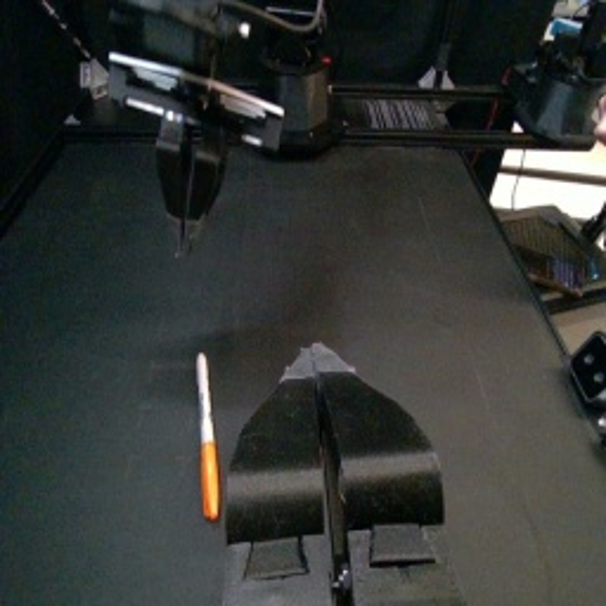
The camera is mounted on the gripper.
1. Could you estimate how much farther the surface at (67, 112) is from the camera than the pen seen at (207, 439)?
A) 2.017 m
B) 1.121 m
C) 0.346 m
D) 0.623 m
C) 0.346 m
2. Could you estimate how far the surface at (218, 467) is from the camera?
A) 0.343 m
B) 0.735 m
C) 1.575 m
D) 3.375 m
A) 0.343 m
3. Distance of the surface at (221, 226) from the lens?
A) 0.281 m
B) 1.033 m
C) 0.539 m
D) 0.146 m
C) 0.539 m
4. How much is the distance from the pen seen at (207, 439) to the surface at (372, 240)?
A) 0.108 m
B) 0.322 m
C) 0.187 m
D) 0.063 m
B) 0.322 m
